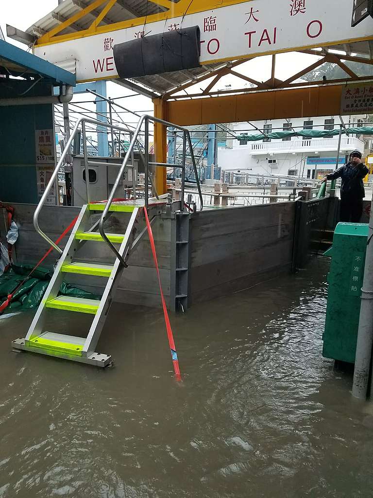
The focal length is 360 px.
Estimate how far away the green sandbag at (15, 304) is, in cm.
513.7
